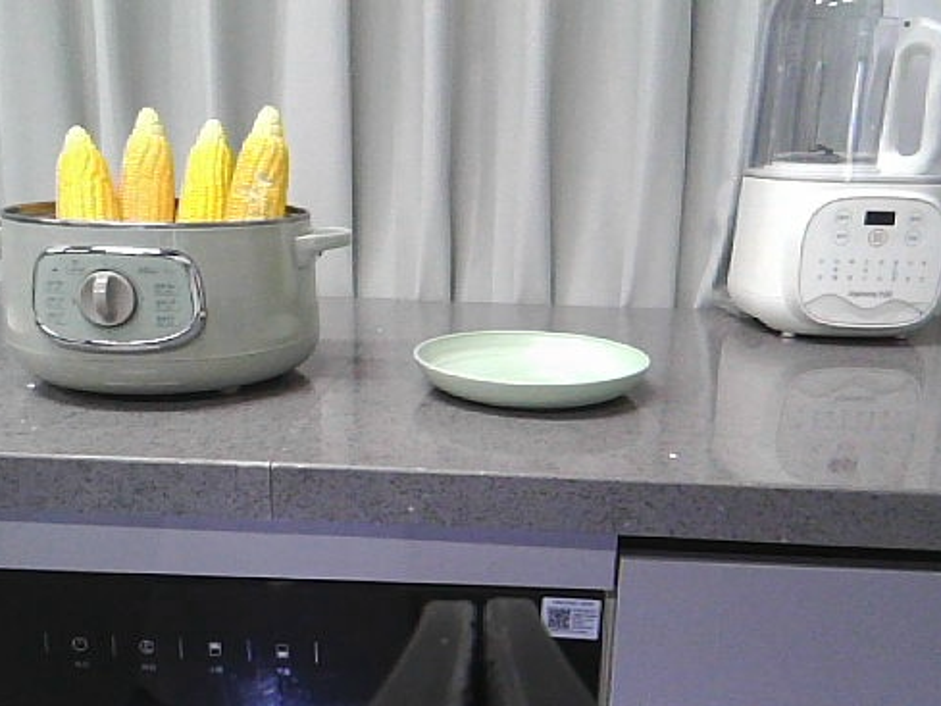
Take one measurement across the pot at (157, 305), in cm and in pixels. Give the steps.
Actual span ≈ 12.1 cm
Edge pixels: (155, 392), (159, 223)
Span in pixels = sqrt((159 - 155)^2 + (392 - 223)^2) = 169 px
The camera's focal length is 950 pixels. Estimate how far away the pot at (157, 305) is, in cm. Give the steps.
Distance = focal length * actual span / span in pixels = 950 * 12.1 / 169 = 68.0 cm
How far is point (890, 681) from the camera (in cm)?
64.5
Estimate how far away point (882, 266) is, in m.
0.982
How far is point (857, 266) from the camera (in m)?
0.981
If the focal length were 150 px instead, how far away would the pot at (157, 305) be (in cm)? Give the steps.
Distance = focal length * actual span / span in pixels = 150 * 12.1 / 169 = 10.7 cm
